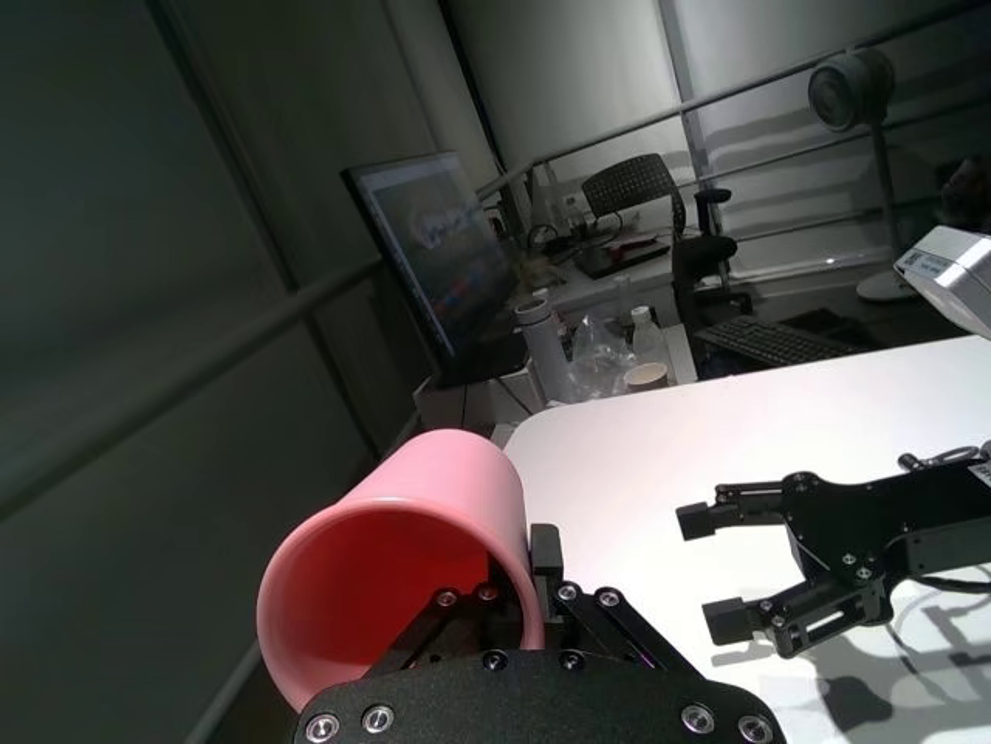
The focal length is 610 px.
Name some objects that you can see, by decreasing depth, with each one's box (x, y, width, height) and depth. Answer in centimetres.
1. black office chair: [582, 153, 171, 163]; 283.6 cm
2. standing fan: [808, 48, 107, 254]; 224.5 cm
3. plastic bottle: [612, 273, 21, 54]; 134.2 cm
4. white box: [413, 360, 134, 69]; 126.5 cm
5. black computer monitor: [342, 152, 174, 218]; 116.5 cm
6. black keyboard: [695, 315, 171, 52]; 116.0 cm
7. clear plastic bag: [570, 315, 65, 86]; 115.1 cm
8. plastic bottle: [516, 299, 57, 104]; 114.7 cm
9. plastic bottle: [632, 305, 38, 64]; 106.3 cm
10. paper cup: [624, 363, 43, 29]; 102.1 cm

